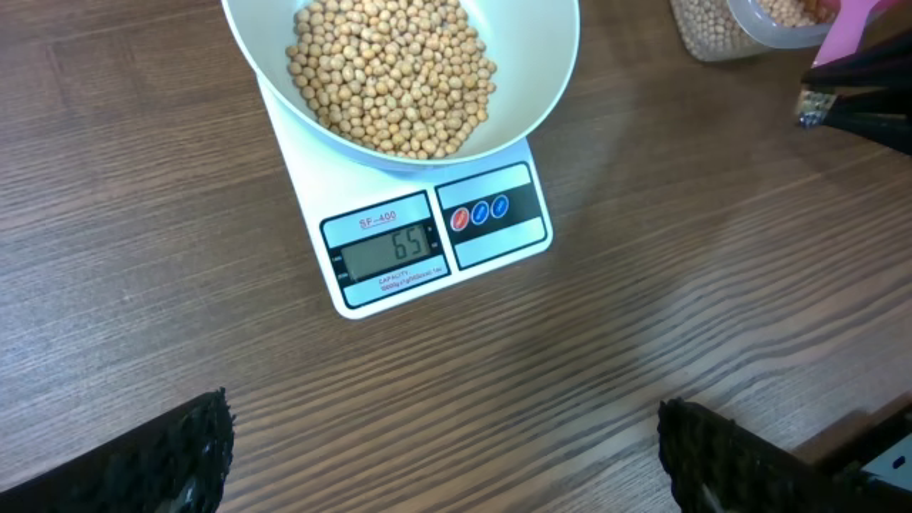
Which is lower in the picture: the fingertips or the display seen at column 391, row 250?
the fingertips
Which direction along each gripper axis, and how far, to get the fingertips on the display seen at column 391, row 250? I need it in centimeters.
left: 4.0, then down: 4.8, then forward: 18.4
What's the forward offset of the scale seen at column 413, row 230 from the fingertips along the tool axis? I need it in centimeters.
19.4
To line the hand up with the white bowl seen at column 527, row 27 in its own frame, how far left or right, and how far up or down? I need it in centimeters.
right: 4.1, then up: 7.4
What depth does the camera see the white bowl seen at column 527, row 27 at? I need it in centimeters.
26.8
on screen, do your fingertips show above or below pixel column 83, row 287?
below
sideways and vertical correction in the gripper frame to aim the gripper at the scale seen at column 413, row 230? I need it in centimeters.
left: 2.7, then down: 3.9
